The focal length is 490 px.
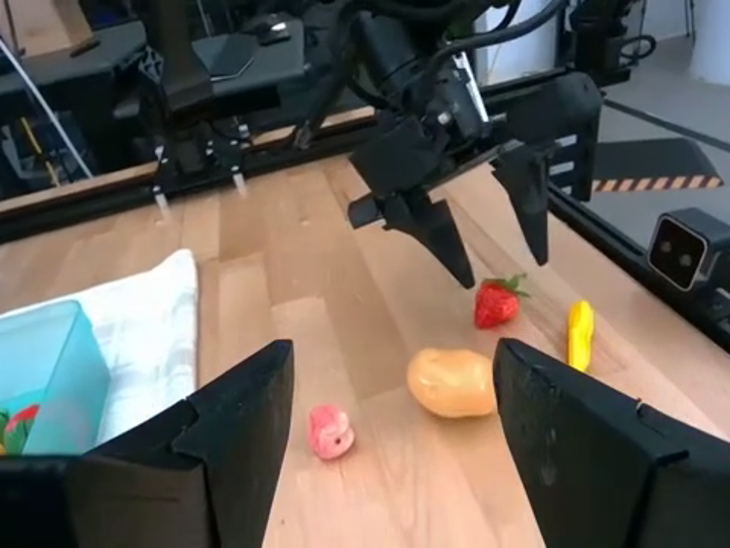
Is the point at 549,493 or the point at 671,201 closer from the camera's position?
the point at 549,493

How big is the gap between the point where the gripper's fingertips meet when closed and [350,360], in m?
0.256

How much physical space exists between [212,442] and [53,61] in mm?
1154

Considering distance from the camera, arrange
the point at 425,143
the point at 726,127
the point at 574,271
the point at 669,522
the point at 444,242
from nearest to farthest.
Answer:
the point at 669,522 < the point at 425,143 < the point at 444,242 < the point at 574,271 < the point at 726,127

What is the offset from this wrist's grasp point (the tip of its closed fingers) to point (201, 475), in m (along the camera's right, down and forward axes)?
(-0.027, 0.004, -0.051)

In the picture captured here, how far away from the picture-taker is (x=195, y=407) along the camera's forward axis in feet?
0.236

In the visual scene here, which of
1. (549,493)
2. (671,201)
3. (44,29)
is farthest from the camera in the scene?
(671,201)

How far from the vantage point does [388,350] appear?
1.188ft

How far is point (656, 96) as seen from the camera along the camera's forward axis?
3049mm

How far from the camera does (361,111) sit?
76.7 cm

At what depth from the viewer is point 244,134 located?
731 millimetres

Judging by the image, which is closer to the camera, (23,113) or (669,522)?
(669,522)

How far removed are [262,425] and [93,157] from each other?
1.025m

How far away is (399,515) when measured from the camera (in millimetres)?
260

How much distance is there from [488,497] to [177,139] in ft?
1.895

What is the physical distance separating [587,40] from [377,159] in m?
0.572

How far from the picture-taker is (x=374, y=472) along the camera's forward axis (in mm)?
283

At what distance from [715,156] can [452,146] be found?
257.5 centimetres

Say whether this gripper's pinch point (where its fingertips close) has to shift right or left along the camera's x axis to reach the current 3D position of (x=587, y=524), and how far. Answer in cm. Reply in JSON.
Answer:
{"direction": "right", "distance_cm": 2.5}

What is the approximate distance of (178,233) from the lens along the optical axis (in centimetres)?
57.9

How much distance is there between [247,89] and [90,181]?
12.68 inches

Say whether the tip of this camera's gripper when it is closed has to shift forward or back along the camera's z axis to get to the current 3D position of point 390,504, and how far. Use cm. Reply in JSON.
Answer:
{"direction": "forward", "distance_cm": 15.6}

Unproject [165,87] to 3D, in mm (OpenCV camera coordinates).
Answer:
(-240, -223, 583)

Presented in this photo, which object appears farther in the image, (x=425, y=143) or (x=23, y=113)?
(x=23, y=113)

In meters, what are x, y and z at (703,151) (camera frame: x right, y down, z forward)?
(1.609, -0.583, 2.376)

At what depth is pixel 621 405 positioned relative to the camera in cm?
7.4

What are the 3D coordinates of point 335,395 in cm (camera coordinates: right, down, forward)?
(-2.1, 8.3, 33.5)
